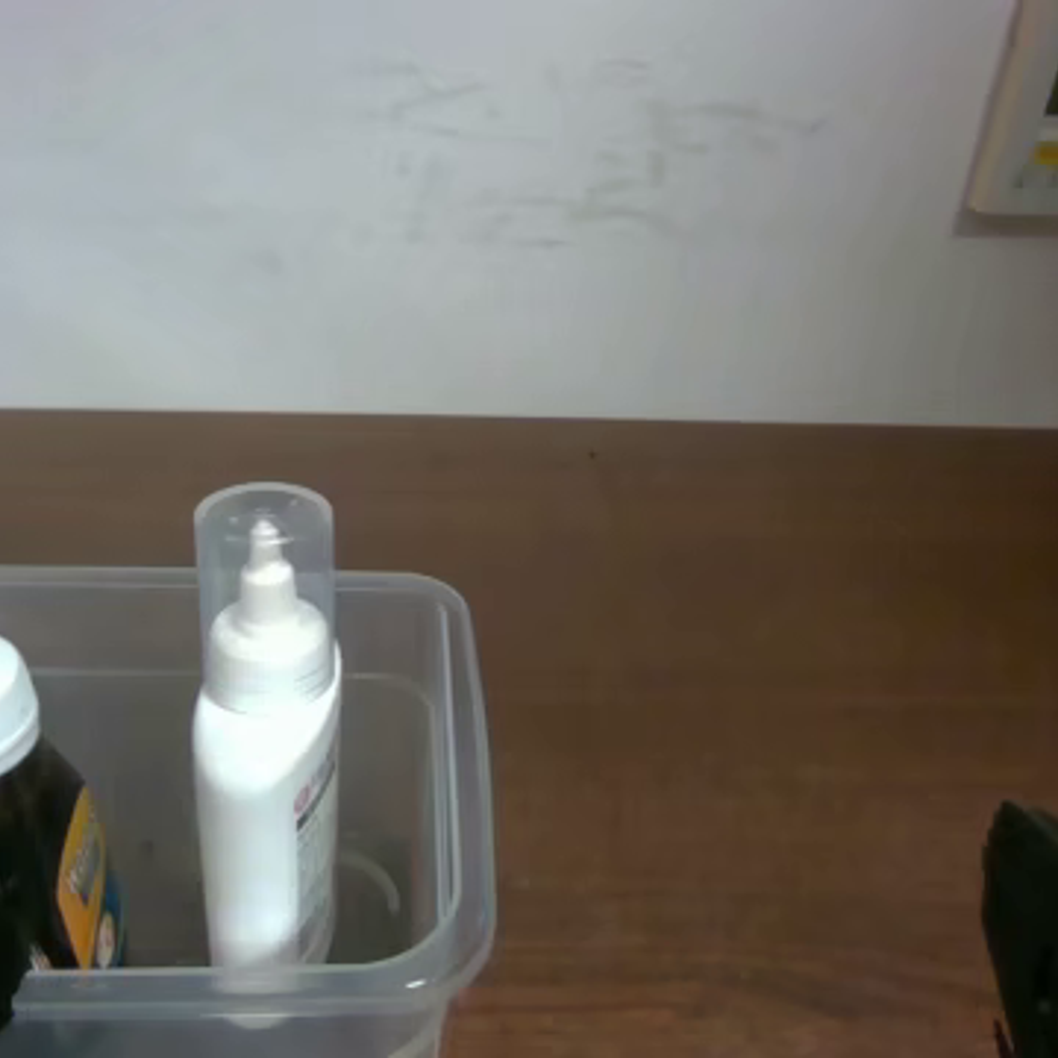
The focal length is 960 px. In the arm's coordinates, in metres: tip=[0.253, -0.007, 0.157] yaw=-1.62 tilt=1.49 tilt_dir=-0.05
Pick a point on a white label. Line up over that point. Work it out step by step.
White label: at (318, 797)
Spot straight below the gripper: below the picture
Offset right in the picture ≈ -0.029 m
Offset up in the picture ≈ 0.097 m
Picture right, in the arm's axes = (cos(yaw), sin(yaw)) = (cos(-1.62), sin(-1.62)) = (-0.049, -0.999)
Picture up, in the arm's axes = (-sin(yaw), cos(yaw)) = (0.999, -0.049)
Move = offset right × picture right + offset up × picture up = -0.029 × (-0.049, -0.999) + 0.097 × (0.999, -0.049) = (0.098, 0.024) m
New position = tip + move = (0.253, -0.007) + (0.098, 0.024) = (0.351, 0.017) m
Length of the move = √(0.098² + 0.024²) = 0.101 m
Lined up before moving (within 0.02 m)? 0.101 ≥ 0.02, so no
